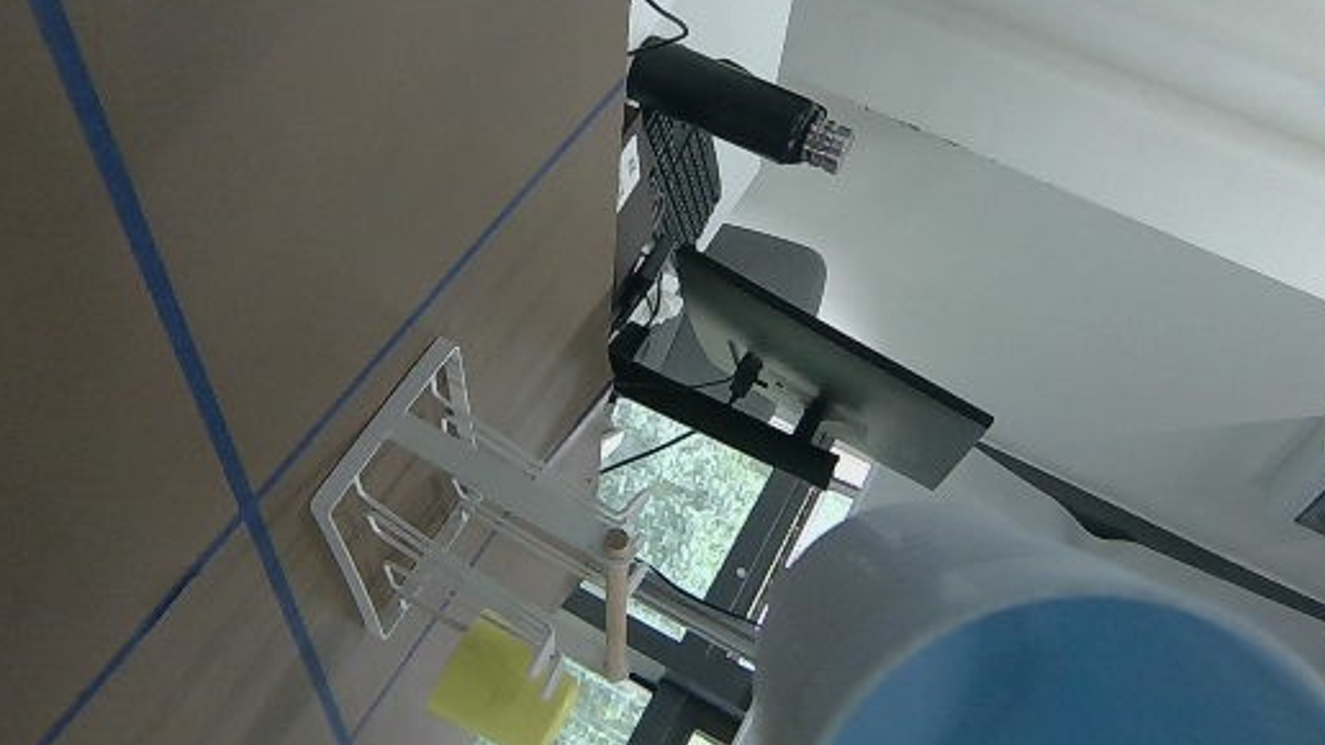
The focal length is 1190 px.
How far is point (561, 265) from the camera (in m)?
0.92
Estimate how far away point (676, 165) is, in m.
1.38
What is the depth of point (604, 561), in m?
0.68
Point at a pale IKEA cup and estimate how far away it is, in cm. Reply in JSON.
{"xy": [956, 661], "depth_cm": 23.3}
